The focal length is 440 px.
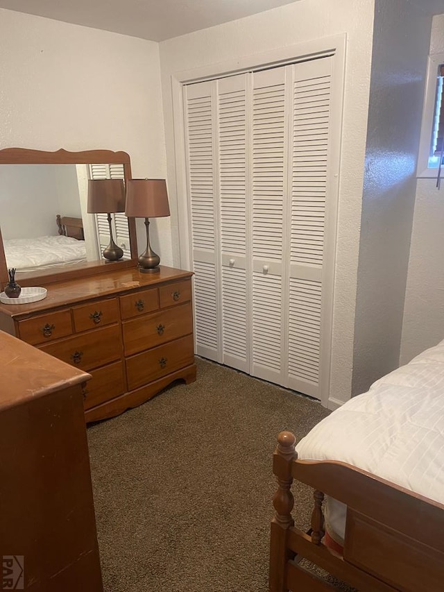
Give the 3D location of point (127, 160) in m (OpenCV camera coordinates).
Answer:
(-0.64, -0.93, 2.98)

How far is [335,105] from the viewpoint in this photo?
2.31 meters

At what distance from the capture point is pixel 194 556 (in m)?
1.69

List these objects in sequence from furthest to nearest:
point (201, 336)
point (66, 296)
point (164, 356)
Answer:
point (201, 336) → point (164, 356) → point (66, 296)

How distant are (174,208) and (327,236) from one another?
127 cm

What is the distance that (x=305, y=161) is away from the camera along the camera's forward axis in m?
2.52

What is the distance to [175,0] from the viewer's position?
7.48ft

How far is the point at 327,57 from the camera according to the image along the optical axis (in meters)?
2.30

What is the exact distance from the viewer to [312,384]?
2.79 m

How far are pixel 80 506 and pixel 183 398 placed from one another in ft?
5.14

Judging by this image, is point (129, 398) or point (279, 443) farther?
point (129, 398)

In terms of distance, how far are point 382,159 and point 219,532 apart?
2042 mm

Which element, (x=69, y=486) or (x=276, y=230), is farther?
(x=276, y=230)

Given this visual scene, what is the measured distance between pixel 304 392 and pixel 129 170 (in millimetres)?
1908

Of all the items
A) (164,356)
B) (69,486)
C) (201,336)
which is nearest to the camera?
(69,486)

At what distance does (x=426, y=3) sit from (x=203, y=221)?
1.82m

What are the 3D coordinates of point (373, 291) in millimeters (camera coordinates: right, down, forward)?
(907, -29, 2607)

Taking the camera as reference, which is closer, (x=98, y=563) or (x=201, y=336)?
(x=98, y=563)

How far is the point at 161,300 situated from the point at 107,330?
0.42 m

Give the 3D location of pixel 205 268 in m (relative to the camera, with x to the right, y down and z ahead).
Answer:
(-0.13, -0.21, 3.27)

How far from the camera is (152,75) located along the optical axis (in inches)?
121

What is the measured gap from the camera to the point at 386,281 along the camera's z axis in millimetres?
2715

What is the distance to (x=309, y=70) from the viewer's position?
93.8 inches
